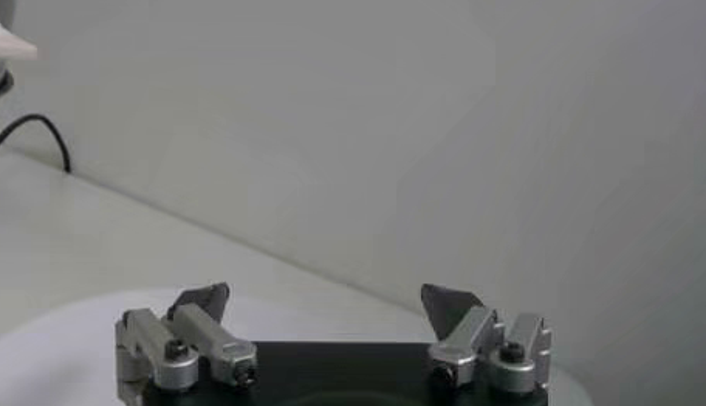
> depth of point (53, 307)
0.353 m.
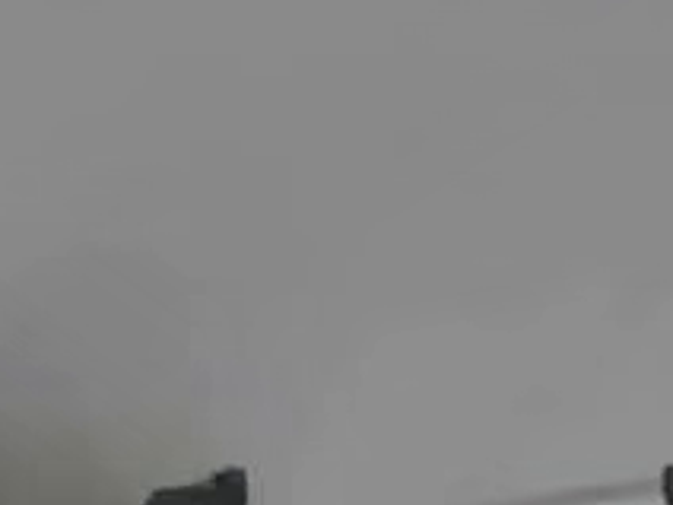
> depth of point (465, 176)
0.683 m.
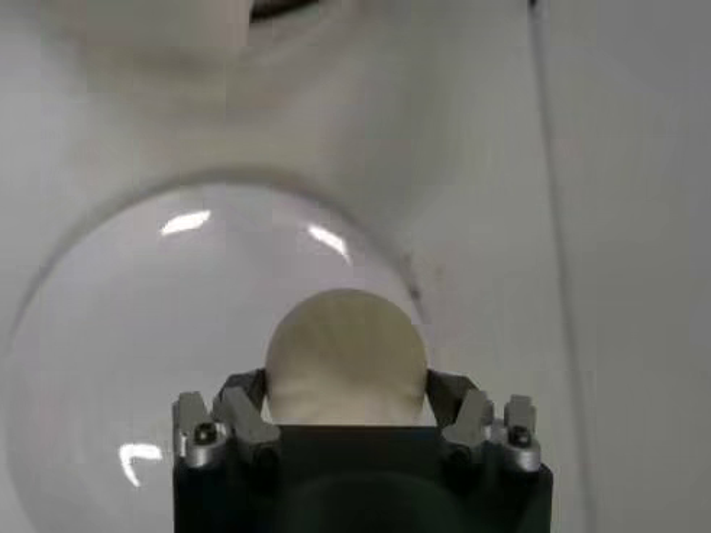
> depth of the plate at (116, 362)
0.340 m.
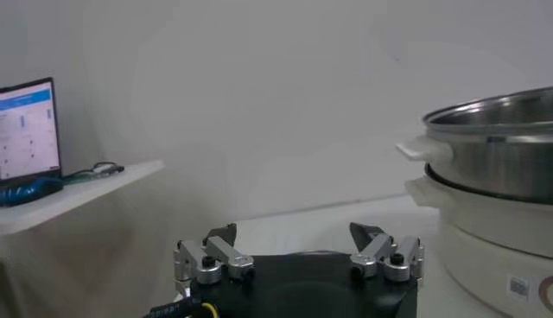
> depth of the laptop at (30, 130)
0.684 m.
